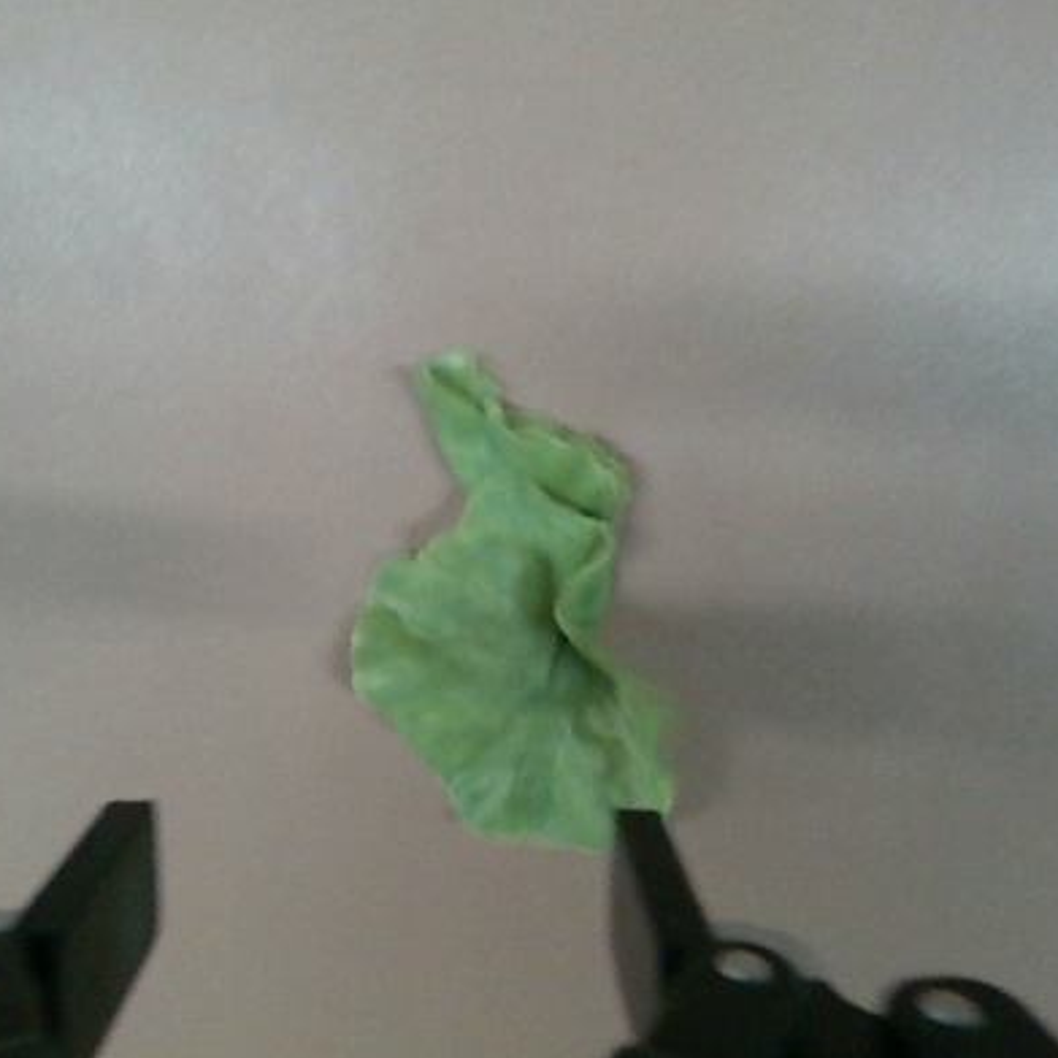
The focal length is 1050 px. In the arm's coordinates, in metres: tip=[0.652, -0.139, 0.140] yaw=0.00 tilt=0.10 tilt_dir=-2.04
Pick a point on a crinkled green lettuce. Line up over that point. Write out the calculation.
Crinkled green lettuce: at (480, 656)
Where the gripper would land: (434, 619)
Gap right in the picture ~ 0.013 m
Gap up in the picture ~ -0.011 m
Picture right, in the arm's axes = (cos(yaw), sin(yaw)) = (cos(0.00), sin(0.00)) = (1.000, 0.000)
Picture up, in the arm's axes = (-sin(yaw), cos(yaw)) = (0.000, 1.000)
Move = gap right * picture right + gap up * picture up = 0.013 * (1.000, 0.000) + (-0.011) * (0.000, 1.000) = (0.013, -0.011) m
New position = tip + move = (0.652, -0.139) + (0.013, -0.011) = (0.665, -0.150) m
Distance to move = sqrt(0.013**2 + (-0.011)**2) = 0.017 m
Lined up before moving (within 0.02 m)? 0.017 < 0.02, so yes
